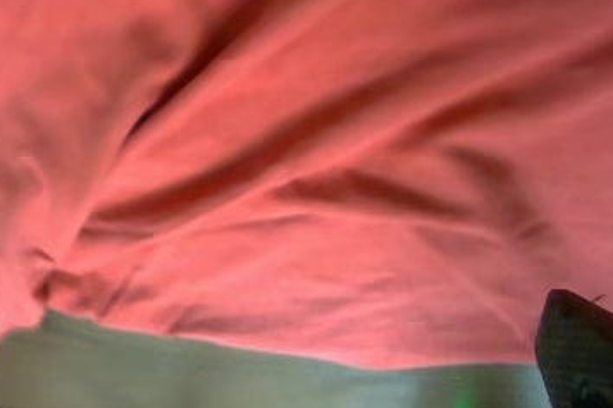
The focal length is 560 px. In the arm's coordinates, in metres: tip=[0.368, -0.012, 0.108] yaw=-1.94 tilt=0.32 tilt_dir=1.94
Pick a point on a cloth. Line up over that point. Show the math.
Cloth: pixel (272, 90)
Going straight down, the gripper lands at: (347, 29)
Gap right in the picture ≈ -0.025 m
Gap up in the picture ≈ -0.029 m
Picture right, in the arm's axes = (cos(yaw), sin(yaw)) = (cos(-1.94), sin(-1.94)) = (-0.361, -0.933)
Picture up, in the arm's axes = (-sin(yaw), cos(yaw)) = (0.933, -0.361)
Move = gap right * picture right + gap up * picture up = -0.025 * (-0.361, -0.933) + (-0.029) * (0.933, -0.361) = (-0.018, 0.034) m
New position = tip + move = (0.368, -0.012) + (-0.018, 0.034) = (0.350, 0.022) m
Distance to move = sqrt((-0.018)^2 + 0.034^2) = 0.038 m
Lined up before the move (within 0.02 m)? 0.038 >= 0.02, so no
